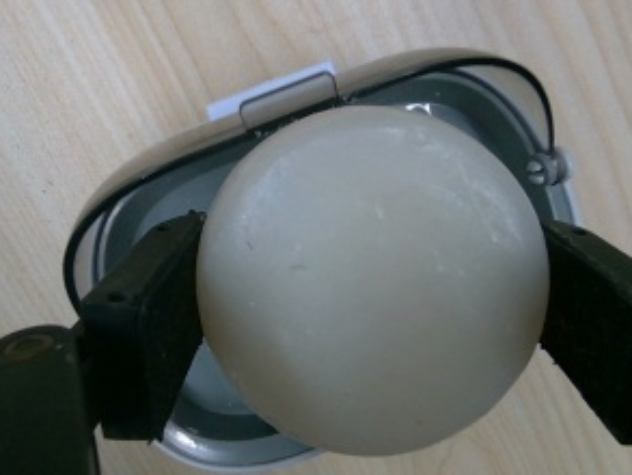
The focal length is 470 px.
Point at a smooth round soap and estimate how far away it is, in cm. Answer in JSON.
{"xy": [372, 266], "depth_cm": 7.6}
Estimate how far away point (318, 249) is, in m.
0.076
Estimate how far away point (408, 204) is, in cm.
7.5
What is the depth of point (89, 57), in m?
0.146
